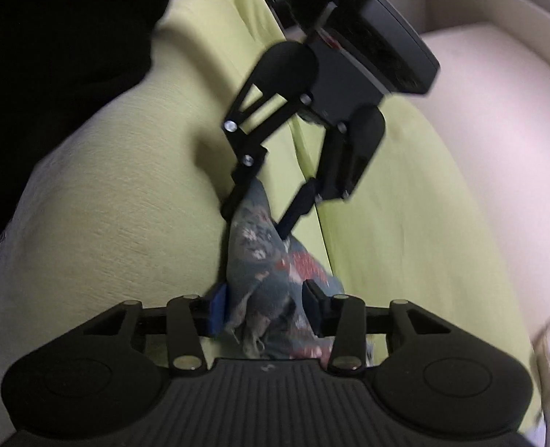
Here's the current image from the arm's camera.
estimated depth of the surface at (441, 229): 0.486 metres
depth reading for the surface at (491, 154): 0.793 metres
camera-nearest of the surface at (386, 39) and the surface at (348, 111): the surface at (386, 39)
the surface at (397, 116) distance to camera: 0.652 metres
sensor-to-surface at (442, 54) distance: 1.237 metres
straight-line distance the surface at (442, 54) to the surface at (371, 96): 1.740 metres
